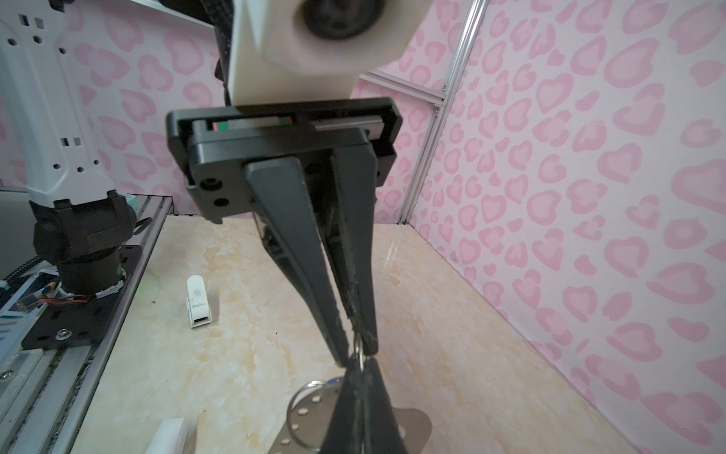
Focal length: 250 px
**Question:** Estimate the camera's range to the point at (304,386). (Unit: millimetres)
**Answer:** Around 344 millimetres

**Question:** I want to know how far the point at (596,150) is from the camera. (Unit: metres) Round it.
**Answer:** Around 0.49 metres

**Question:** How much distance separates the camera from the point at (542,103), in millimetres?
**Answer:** Around 574 millimetres

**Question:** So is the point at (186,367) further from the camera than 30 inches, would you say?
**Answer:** No

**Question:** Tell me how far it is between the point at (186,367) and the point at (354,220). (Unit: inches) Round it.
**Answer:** Around 14 inches

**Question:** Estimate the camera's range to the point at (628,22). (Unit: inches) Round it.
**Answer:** Around 18 inches

